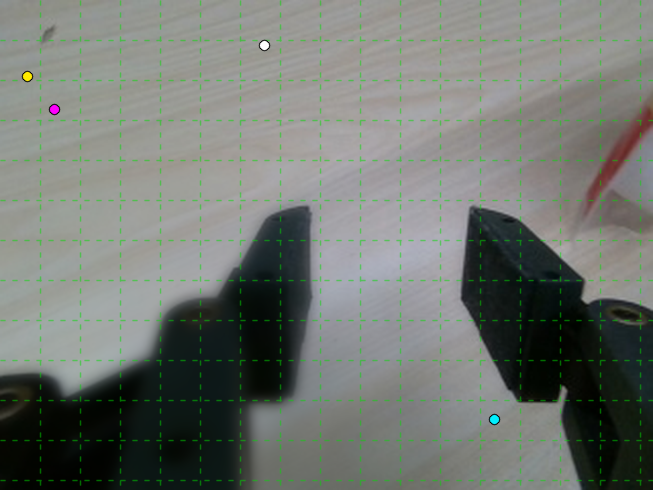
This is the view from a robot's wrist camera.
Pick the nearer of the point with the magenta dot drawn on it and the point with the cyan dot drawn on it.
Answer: the point with the cyan dot drawn on it
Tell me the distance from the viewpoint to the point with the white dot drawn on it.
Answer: 0.248 metres
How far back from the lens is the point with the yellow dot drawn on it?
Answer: 0.237 metres
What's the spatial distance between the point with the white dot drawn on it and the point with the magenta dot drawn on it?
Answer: 0.110 metres
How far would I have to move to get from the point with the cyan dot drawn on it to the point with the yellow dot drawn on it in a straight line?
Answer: 0.270 metres
